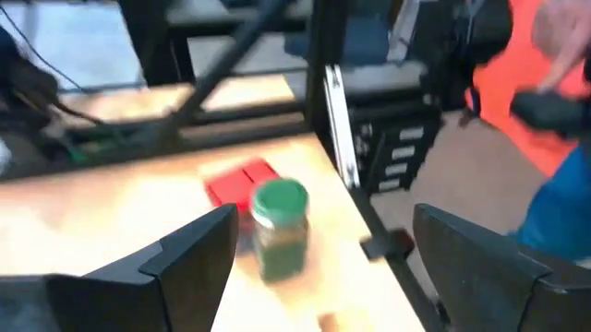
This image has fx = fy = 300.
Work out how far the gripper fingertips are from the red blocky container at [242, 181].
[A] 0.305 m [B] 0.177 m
B
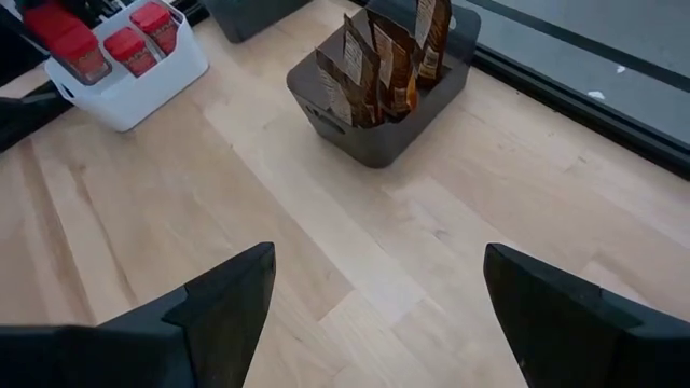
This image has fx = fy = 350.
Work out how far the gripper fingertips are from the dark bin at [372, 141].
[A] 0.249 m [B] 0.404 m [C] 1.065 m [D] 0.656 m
A
